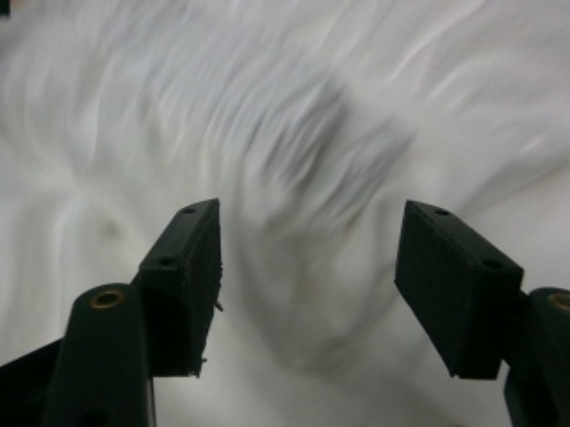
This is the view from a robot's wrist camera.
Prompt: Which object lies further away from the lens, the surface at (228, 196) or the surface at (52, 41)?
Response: The surface at (52, 41)

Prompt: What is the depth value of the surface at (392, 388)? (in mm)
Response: 133 mm

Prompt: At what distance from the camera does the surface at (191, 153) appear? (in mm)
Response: 190 mm

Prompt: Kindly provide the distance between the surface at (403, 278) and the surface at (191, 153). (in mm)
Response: 126 mm

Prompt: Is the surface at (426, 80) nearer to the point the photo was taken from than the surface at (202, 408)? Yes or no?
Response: No

